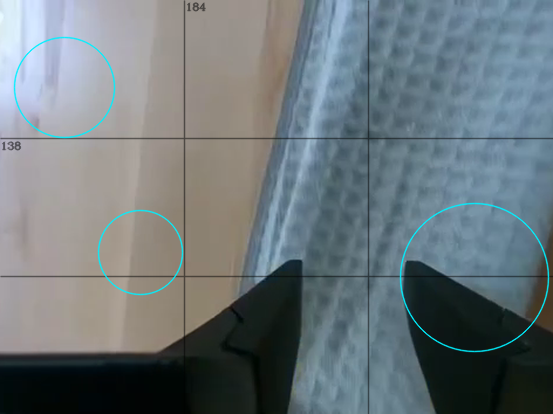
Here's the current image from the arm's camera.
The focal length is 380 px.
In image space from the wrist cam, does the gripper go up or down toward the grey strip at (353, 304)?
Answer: down
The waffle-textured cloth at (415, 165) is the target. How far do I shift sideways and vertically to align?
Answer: right by 2.0 centimetres, then up by 2.7 centimetres
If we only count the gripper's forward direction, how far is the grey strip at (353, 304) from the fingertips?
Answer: 1.5 centimetres
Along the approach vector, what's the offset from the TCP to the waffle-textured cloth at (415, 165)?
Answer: 2.8 centimetres
